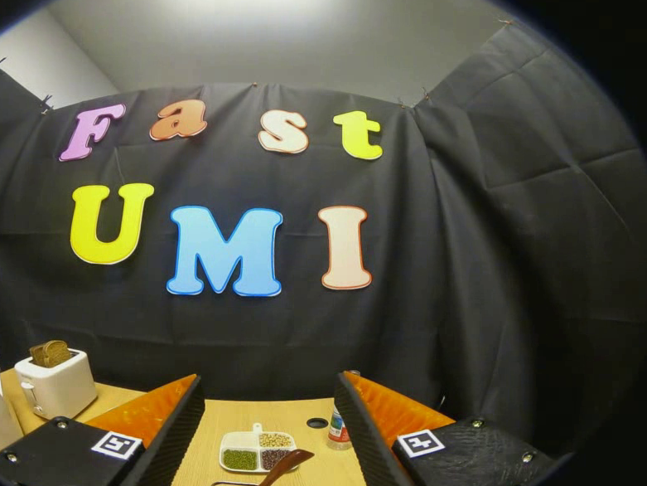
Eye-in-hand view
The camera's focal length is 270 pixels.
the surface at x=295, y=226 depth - 0.844 metres
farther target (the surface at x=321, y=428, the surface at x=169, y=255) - The surface at x=169, y=255
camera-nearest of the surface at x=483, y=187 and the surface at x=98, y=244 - The surface at x=98, y=244
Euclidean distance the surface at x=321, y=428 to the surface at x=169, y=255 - 0.691 metres
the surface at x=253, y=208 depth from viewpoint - 0.822 metres
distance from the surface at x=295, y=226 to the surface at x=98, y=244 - 0.664 metres
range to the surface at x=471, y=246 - 0.772 metres
